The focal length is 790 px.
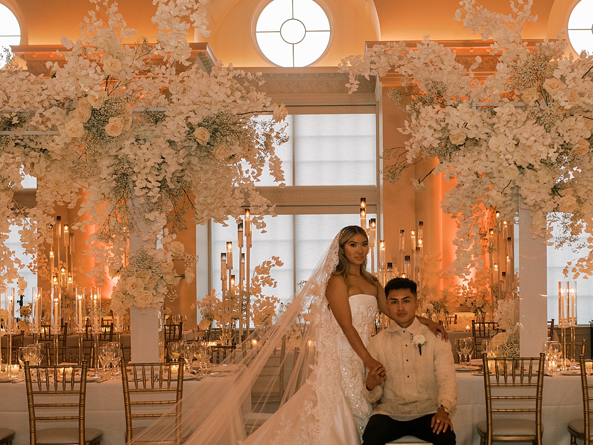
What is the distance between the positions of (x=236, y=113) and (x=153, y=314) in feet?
6.18

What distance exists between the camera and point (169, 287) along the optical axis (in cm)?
673

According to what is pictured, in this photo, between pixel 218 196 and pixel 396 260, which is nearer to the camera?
pixel 218 196

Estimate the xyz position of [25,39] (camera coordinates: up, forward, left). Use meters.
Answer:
(3.13, 14.13, 4.64)

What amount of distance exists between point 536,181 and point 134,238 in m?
3.35

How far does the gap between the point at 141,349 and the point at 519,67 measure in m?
3.91

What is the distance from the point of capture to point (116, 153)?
643cm

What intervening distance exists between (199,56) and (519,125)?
8.15 meters

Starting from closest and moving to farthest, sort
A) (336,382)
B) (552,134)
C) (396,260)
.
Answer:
(336,382) < (552,134) < (396,260)

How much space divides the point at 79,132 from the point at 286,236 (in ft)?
31.4

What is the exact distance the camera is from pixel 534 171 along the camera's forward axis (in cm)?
614

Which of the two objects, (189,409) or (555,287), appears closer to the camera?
(189,409)

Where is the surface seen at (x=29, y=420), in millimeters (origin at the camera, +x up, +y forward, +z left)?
(-1452, 5837, 1948)

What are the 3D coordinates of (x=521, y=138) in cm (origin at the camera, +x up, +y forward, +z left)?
(64, 593, -171)

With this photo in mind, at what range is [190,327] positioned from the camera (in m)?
13.9

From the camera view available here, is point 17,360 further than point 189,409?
Yes

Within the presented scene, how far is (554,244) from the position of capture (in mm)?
6406

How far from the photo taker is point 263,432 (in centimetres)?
505

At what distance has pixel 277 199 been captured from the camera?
1549 cm

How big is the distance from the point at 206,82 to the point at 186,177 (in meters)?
0.82

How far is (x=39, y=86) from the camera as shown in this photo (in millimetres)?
6349

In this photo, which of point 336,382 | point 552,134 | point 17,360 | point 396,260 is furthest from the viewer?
point 396,260

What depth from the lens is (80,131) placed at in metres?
6.21
